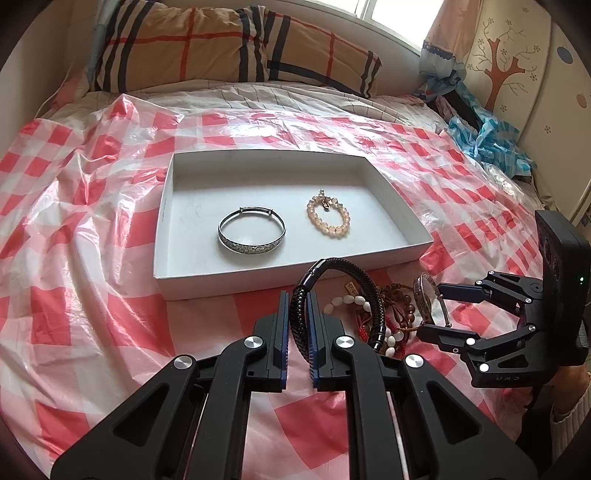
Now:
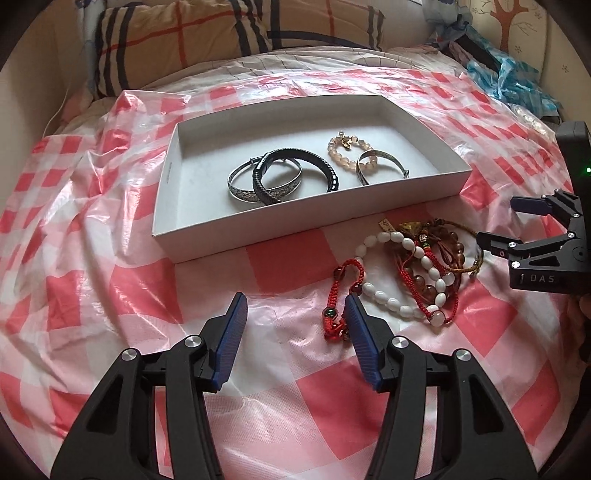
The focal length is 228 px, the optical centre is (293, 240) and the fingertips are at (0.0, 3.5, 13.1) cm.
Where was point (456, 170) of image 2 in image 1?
[418, 241]
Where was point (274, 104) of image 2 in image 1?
[267, 153]
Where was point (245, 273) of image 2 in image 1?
[231, 319]
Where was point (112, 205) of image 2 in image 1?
[101, 225]
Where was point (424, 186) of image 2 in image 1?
[388, 255]
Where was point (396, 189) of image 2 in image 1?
[363, 258]
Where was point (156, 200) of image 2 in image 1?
[156, 239]
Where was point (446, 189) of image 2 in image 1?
[407, 257]
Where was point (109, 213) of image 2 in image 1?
[99, 233]
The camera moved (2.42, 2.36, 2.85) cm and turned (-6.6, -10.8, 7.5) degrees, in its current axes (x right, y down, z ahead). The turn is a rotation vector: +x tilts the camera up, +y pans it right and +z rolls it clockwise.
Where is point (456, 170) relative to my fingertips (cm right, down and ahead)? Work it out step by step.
In image 1: (418, 241)
Lens distortion: too large to triangulate
Estimated depth: about 19.5 cm
Right of the camera: about 17.9 cm
Down from the camera: about -7.7 cm
Offset = (right, down, depth) - fingertips = (17.9, -7.7, 19.5) - (0.0, 3.5, 13.1) = (17.9, -11.2, 6.4) cm
Between the fingers? no
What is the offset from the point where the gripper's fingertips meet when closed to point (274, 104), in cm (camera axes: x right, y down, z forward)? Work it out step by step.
In image 1: (267, 153)
Lens distortion: significant, but it mostly cancels in the depth
Without the rotation = (267, 153) rotated by (6.6, 10.8, -7.5) degrees = (296, 124)
Parallax in x = 296 - 274 = 22 px
Pixels from centre = 296 - 293 = 3 px
Depth = (focal length * move right - pixels from centre * move ahead) / parallax = (228 * 2.42 - 3 * 2.85) / 22 = (551.76 - 8.55) / 22 = 543.21 / 22 = 24.7 cm
Right of the camera: about -2.3 cm
Down from the camera: about -16.9 cm
Offset = (right, down, depth) - fingertips = (-2.3, -16.9, 24.7) - (0.0, 3.5, 13.1) = (-2.3, -20.4, 11.6) cm
Between the fingers? no
